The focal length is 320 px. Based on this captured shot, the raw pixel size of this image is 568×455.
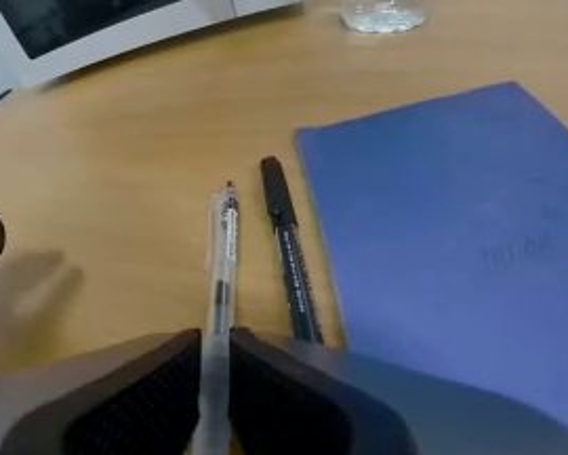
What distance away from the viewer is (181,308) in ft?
0.441

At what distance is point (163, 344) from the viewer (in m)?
0.099

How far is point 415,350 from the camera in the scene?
10.8 cm

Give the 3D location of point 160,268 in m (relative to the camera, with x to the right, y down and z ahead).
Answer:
(-0.060, 0.022, 0.149)

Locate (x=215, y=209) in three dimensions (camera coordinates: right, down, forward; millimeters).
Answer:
(-35, -9, 162)

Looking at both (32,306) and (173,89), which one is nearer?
(32,306)

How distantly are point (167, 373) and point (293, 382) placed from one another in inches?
1.47

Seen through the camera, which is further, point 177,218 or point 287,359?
point 177,218

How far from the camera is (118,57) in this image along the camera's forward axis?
14.74 inches

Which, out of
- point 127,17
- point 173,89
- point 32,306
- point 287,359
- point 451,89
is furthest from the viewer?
point 127,17

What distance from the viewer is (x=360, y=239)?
138mm

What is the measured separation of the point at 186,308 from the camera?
134 millimetres

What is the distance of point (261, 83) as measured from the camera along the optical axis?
0.788ft

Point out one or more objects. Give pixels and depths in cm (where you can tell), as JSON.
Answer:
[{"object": "blue notebook", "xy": [518, 239]}, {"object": "black pen", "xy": [287, 245], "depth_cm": 13.8}, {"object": "clear pen", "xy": [215, 306]}]

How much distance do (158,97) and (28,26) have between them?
10.44 inches

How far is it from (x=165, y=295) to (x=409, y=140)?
14.9 centimetres

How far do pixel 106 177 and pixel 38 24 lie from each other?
31.0 cm

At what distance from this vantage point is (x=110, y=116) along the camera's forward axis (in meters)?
0.262
